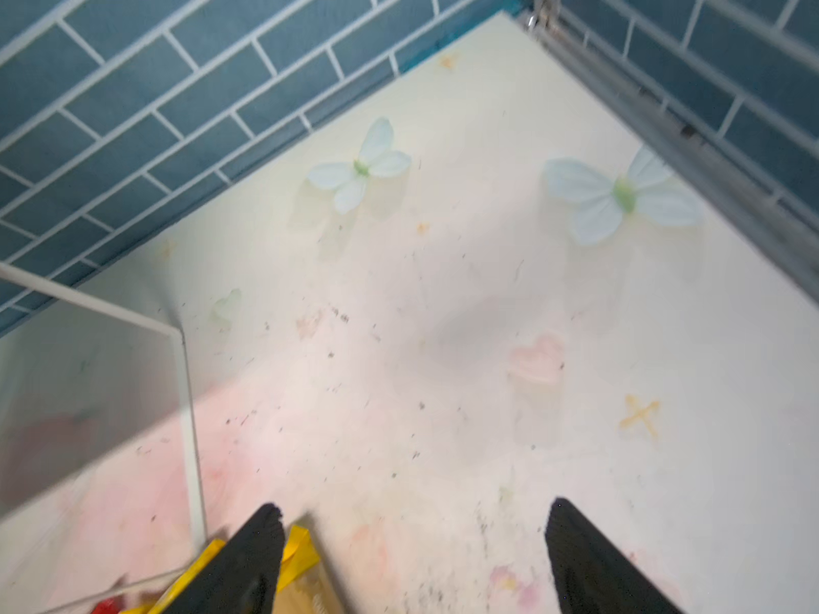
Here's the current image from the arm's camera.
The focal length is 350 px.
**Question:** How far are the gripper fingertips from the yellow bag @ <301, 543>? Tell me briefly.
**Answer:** Around 18.4 cm to the yellow bag @ <301, 543>.

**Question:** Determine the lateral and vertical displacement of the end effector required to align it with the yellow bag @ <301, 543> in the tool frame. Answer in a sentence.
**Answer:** Go 7.1 cm to the left and 14.8 cm down.

